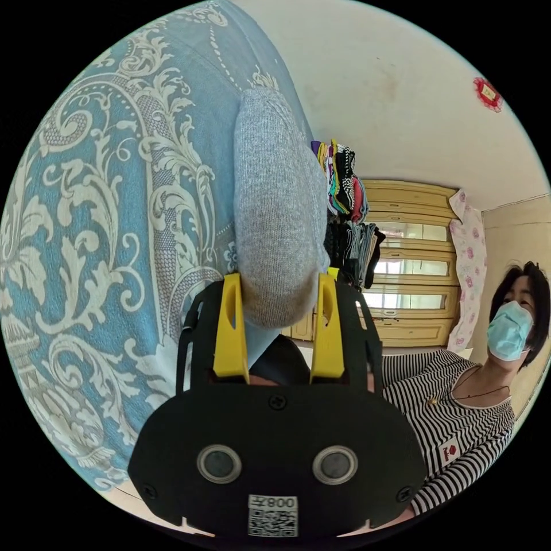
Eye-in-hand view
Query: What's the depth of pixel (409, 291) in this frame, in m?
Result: 1.384
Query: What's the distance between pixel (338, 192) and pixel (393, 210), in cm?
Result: 103.0
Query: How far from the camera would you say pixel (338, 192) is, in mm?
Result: 777
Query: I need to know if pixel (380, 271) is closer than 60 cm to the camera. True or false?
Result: False.
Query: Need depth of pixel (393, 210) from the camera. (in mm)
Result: 1308
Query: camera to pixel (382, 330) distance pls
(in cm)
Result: 154.3
